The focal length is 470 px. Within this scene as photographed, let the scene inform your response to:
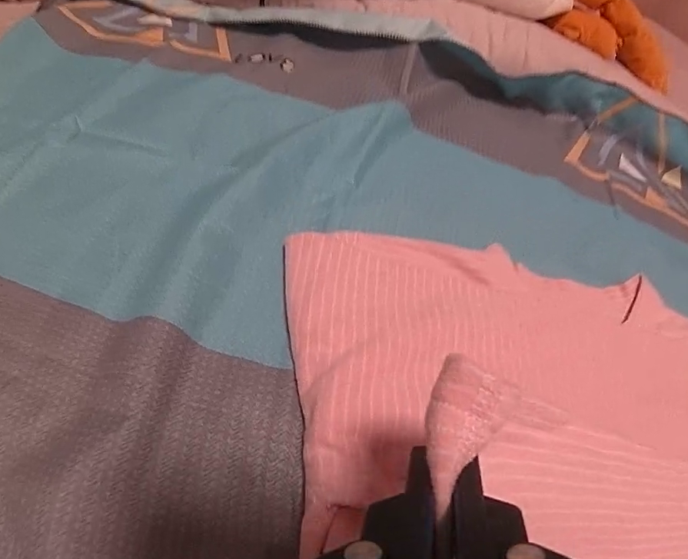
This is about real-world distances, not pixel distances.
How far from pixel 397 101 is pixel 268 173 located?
153 millimetres

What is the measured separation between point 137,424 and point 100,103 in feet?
0.89

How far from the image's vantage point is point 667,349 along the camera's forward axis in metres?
0.28

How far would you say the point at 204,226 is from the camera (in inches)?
9.90

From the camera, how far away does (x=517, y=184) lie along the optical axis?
0.37 meters

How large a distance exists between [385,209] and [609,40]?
0.56m

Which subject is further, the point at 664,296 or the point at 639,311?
the point at 664,296

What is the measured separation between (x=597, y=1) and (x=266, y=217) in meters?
0.64

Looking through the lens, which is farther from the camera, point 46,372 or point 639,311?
point 639,311

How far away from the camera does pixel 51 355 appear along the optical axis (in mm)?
193

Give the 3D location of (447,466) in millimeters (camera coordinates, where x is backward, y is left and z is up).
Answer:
(-105, -24, -45)

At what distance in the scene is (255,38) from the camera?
452 mm

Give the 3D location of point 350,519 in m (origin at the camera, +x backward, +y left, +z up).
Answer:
(-0.162, 0.000, -0.090)

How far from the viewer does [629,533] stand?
139 mm

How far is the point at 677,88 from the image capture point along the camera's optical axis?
26.66 inches

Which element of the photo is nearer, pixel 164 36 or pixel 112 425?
pixel 112 425

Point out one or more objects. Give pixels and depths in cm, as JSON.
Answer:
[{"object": "pink ribbed garment", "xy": [526, 348], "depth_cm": 25.3}, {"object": "orange plush toy", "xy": [618, 21], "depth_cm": 57.0}]

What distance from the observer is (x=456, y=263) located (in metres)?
0.28
